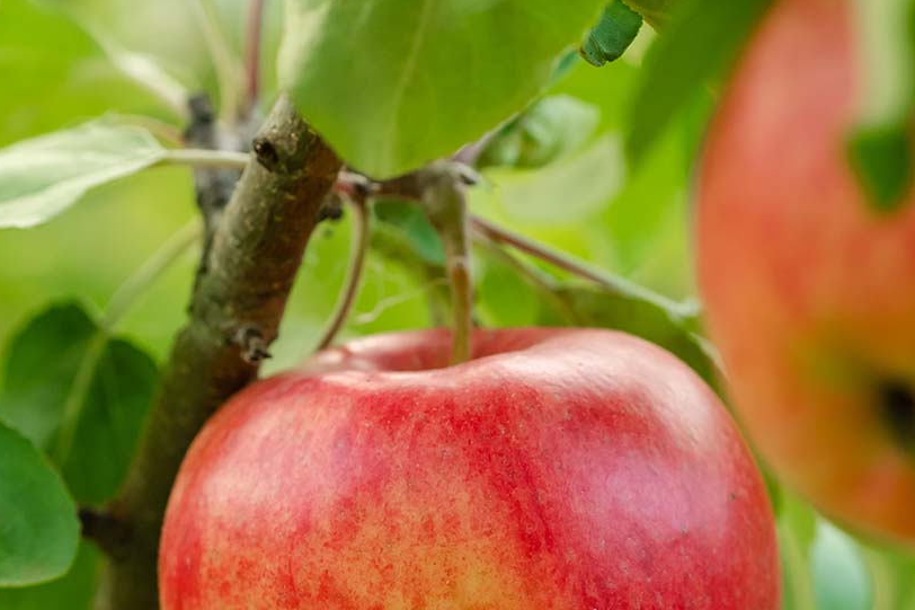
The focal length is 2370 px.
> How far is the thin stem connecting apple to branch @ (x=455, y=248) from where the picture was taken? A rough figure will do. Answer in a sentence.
The distance from the camera to the thin stem connecting apple to branch @ (x=455, y=248) is 298 millimeters.
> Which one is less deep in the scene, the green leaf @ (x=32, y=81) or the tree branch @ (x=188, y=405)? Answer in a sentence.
Between the green leaf @ (x=32, y=81) and the tree branch @ (x=188, y=405), the one that comes first in depth is the tree branch.
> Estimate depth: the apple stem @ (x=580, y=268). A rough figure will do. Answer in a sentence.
The camera sees the apple stem @ (x=580, y=268) at a depth of 319 millimeters.
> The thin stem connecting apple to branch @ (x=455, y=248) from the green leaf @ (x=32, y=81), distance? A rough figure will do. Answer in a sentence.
From the thin stem connecting apple to branch @ (x=455, y=248) to the green leaf @ (x=32, y=81) it is 119 millimeters.
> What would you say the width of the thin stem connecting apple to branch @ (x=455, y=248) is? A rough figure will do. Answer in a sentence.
In reality, the thin stem connecting apple to branch @ (x=455, y=248) is 3 millimeters wide.
